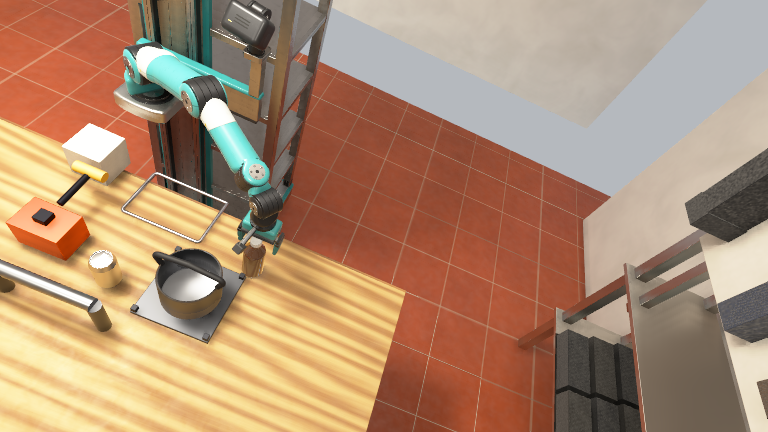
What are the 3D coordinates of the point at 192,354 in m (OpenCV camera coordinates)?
(-0.530, 0.384, 1.176)

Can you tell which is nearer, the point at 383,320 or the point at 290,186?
the point at 383,320

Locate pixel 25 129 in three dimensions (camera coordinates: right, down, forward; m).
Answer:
(-1.183, -0.285, 1.401)

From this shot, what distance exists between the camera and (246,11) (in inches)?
42.87

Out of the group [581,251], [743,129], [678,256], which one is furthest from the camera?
[581,251]

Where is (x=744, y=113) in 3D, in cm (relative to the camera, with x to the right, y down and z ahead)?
(182.6, -51.9, 215.1)

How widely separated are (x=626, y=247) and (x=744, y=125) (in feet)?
2.816

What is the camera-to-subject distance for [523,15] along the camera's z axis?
340.9cm

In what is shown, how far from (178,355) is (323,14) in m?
1.233

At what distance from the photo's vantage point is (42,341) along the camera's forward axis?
1.085 meters

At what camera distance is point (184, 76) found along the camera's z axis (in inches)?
42.33

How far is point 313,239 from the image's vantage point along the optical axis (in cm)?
237.5

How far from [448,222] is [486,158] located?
2.581 ft

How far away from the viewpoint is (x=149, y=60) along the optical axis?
3.801 ft

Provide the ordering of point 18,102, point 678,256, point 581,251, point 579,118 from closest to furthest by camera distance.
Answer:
point 678,256 → point 18,102 → point 581,251 → point 579,118

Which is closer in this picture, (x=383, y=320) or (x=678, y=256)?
(x=383, y=320)

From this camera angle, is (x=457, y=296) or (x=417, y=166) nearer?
(x=457, y=296)

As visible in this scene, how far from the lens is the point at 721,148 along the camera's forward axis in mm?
2198

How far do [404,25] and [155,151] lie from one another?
262.5 cm

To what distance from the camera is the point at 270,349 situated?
124.8 centimetres

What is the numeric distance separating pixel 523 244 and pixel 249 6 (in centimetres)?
229.9

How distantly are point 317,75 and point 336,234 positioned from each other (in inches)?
55.37

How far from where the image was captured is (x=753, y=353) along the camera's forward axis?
3.432 feet
